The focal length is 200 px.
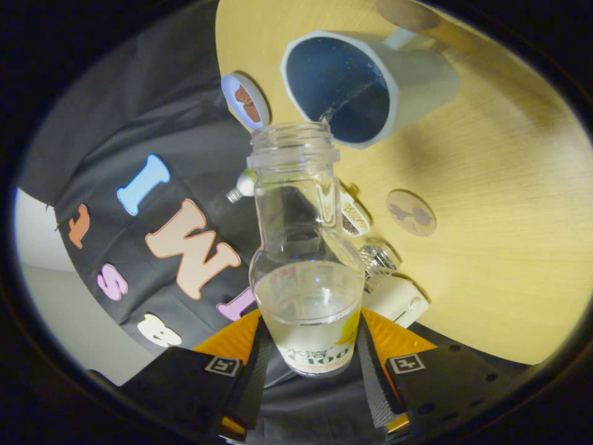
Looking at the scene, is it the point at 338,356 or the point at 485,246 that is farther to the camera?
the point at 485,246

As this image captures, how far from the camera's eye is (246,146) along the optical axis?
720 millimetres

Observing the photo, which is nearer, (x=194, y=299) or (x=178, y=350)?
(x=178, y=350)

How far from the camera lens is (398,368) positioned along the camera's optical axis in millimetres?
55

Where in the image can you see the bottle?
(307,247)

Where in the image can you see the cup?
(361, 86)

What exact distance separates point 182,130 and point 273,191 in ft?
2.836

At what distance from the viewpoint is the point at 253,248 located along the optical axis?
750 mm

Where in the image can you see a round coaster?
[411, 212]

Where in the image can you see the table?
(503, 216)

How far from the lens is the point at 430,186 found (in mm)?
220

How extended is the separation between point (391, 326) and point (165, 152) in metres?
0.931

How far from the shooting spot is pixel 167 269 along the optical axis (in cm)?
70.7

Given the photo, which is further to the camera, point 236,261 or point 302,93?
point 236,261

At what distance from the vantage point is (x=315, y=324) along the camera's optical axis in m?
0.089

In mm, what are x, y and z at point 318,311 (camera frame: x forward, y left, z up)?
(89, -10, -49)

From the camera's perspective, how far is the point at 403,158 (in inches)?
8.94

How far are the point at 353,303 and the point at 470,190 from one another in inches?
8.08

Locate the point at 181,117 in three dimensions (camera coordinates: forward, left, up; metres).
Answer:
(0.651, 0.507, 0.516)

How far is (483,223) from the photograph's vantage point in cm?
17.1

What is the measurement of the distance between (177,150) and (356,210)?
2.436 ft
